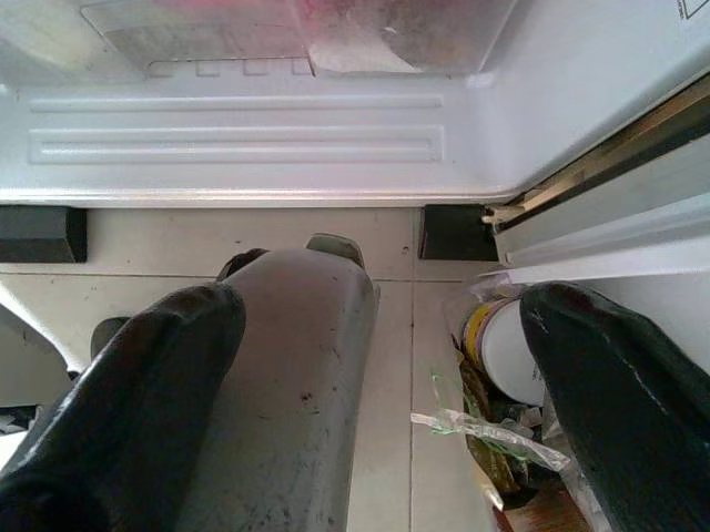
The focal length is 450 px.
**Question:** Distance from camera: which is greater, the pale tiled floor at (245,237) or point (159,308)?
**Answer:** I think the pale tiled floor at (245,237).

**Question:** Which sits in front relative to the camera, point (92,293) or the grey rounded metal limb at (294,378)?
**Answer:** The grey rounded metal limb at (294,378), it seems.

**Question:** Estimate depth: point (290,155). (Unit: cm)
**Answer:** Roughly 42.1 cm from the viewpoint.

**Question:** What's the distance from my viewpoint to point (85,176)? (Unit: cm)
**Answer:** Maybe 45.1 cm.

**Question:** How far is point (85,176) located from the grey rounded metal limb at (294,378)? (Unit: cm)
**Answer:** approx 44.3 cm

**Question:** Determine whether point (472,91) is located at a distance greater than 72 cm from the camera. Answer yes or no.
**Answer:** No

